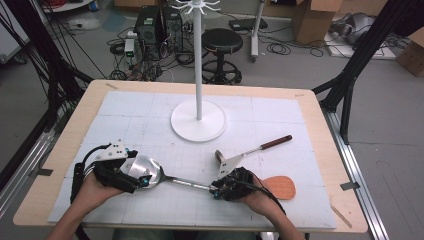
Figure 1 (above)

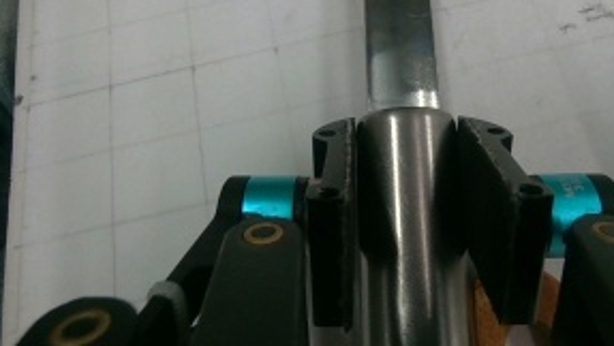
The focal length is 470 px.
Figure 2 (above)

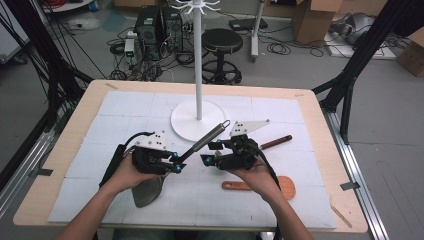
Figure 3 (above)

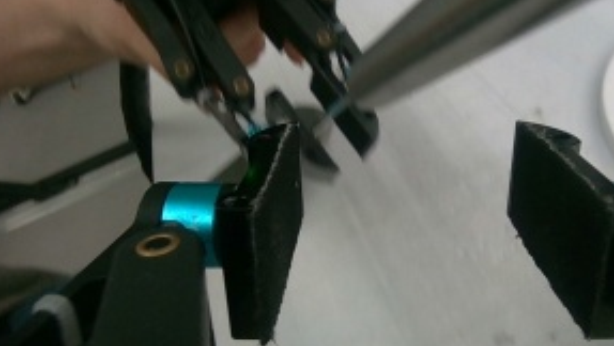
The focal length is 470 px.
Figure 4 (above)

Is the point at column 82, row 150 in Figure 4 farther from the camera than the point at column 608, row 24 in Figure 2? yes
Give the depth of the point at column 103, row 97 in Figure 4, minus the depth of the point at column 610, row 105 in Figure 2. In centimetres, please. 173.0cm
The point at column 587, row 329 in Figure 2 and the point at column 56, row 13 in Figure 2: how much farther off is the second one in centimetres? 8.7cm
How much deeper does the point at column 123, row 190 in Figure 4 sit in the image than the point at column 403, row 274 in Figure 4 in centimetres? 118.6cm
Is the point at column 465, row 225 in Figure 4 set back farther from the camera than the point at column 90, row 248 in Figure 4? no
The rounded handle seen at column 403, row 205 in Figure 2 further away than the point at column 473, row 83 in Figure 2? no
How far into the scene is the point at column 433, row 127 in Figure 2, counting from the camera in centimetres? 8.7cm
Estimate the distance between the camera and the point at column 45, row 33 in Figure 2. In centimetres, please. 14.4cm
